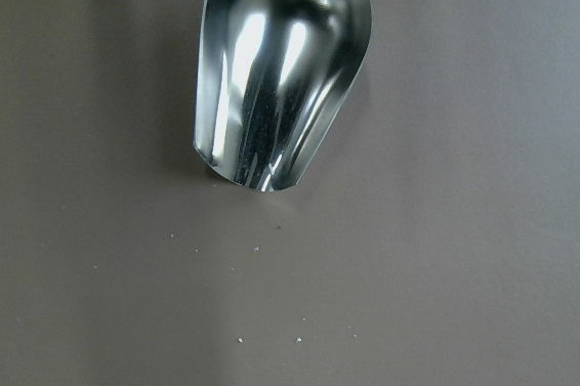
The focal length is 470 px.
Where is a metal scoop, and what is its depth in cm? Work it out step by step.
Position in the image: (277, 91)
Opposite edges: (196, 91), (345, 96)
Size in pixels = √((345 - 196)² + (96 - 91)²) = 149 px
Actual size ≈ 8.8 cm
Depth = focal length · actual size / size in pixels = 470 · 8.8 / 149 = 27.8 cm
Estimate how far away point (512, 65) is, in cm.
31.7
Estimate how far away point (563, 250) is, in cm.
32.6
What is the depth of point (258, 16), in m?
0.28
